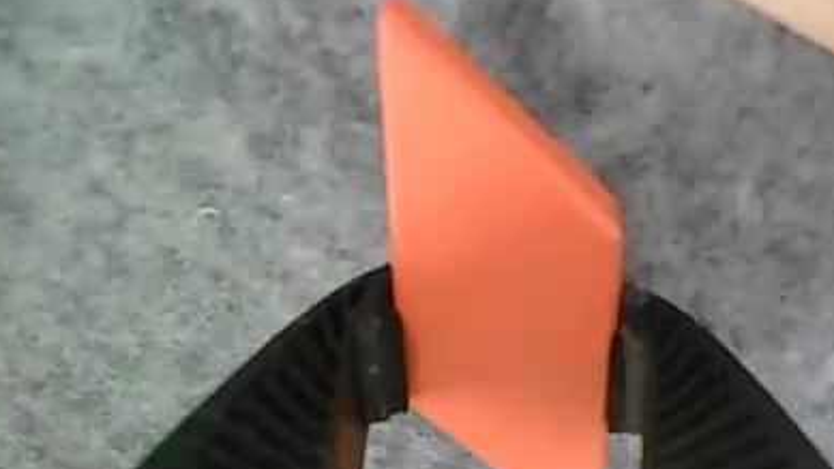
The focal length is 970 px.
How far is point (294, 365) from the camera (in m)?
0.105
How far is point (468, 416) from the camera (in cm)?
12.6
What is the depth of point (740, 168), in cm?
12.2
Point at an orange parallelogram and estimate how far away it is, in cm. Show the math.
Location: (507, 234)
Endpoints: (392, 275), (621, 260)
Size in pixels = sqrt((621 - 392)^2 + (275 - 260)^2) = 229 px
Real size ≈ 2.7 cm
Depth = focal length * real size / size in pixels = 970 * 2.7 / 229 = 11.4 cm
